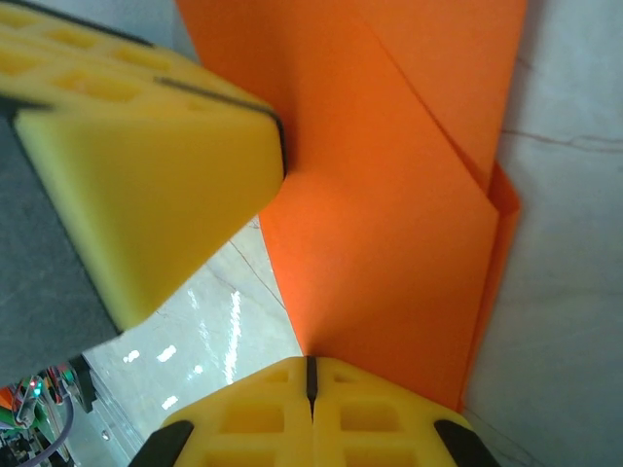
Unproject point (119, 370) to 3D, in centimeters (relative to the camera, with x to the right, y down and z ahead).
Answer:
(-12.1, 8.7, 24.4)

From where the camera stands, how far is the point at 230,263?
0.351ft

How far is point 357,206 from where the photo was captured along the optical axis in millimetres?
65

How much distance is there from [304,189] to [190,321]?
3.50 inches

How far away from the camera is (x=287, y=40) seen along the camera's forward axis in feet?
0.211

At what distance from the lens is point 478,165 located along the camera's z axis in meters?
0.051

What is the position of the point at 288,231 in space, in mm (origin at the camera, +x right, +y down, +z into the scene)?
(-4, -1, 80)

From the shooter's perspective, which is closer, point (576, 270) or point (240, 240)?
point (576, 270)

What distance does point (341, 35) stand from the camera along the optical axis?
2.24 inches

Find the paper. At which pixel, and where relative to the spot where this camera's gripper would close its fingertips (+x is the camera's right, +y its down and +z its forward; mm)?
(389,195), offset (12, -41, -32)

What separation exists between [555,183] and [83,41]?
0.268ft

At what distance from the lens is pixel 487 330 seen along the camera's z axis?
0.061 meters

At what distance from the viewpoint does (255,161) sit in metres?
0.064

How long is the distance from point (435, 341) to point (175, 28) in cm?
8.8

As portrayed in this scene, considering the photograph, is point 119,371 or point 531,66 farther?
point 119,371

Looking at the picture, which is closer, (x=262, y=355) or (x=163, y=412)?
(x=262, y=355)

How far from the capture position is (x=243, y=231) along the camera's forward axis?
9.8 centimetres
